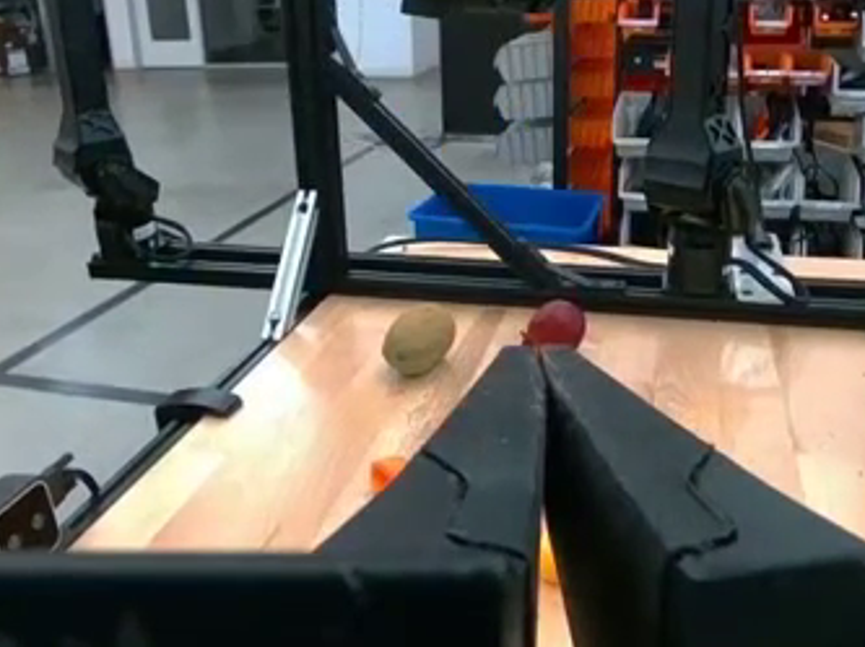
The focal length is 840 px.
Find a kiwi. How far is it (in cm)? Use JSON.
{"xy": [422, 336], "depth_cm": 67.1}
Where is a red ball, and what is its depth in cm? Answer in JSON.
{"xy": [559, 318], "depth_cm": 68.6}
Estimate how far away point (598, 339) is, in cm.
72.8
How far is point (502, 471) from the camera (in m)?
0.070
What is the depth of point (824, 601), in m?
0.039
